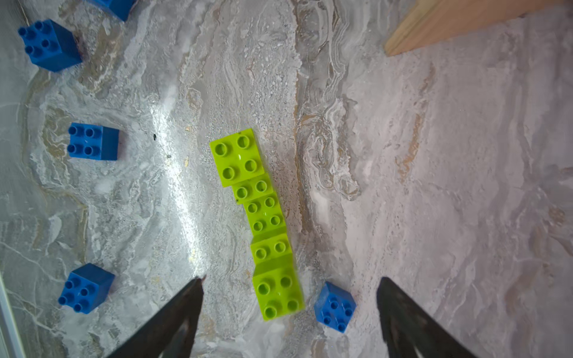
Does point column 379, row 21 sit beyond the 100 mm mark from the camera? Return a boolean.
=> true
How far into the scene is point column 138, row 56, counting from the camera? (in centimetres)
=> Point column 138, row 56 sits about 21.3 cm away.
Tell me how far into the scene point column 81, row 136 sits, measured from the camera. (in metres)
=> The depth is 0.197 m.
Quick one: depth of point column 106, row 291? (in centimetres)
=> Around 22.0 cm.
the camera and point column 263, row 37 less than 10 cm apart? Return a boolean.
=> false
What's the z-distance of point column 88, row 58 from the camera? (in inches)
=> About 8.4 in from the camera.
